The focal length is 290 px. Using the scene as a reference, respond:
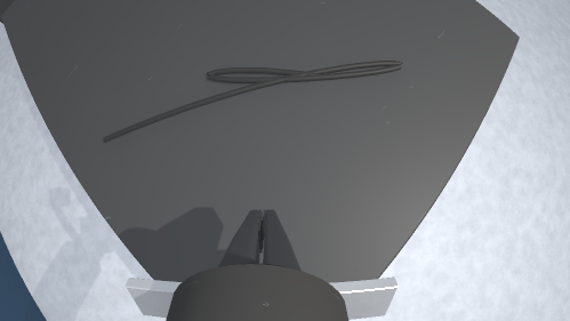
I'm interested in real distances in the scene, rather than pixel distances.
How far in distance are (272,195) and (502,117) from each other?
1318mm

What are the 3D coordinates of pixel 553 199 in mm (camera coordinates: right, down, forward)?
(1280, 164, 934)

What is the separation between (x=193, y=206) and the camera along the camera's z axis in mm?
232

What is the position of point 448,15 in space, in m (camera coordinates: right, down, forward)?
(0.201, -0.181, 0.283)

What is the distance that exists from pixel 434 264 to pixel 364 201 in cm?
89.6

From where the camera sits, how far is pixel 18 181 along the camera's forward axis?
105.3 cm

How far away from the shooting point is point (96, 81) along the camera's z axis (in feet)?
0.900

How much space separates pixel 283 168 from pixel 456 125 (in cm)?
17.3

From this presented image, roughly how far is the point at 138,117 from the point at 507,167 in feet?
4.367

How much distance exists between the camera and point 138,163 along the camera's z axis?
24.5 cm

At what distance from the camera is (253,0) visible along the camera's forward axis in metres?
0.293

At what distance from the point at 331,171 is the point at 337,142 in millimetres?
27

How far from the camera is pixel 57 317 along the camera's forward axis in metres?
0.870

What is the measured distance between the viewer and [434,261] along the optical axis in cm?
90.6

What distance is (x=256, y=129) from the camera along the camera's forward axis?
0.249 metres

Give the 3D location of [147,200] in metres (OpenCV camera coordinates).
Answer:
(-0.123, 0.035, 0.235)

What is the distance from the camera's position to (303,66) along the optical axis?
10.42 inches

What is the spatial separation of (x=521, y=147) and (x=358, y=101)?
126.8 cm
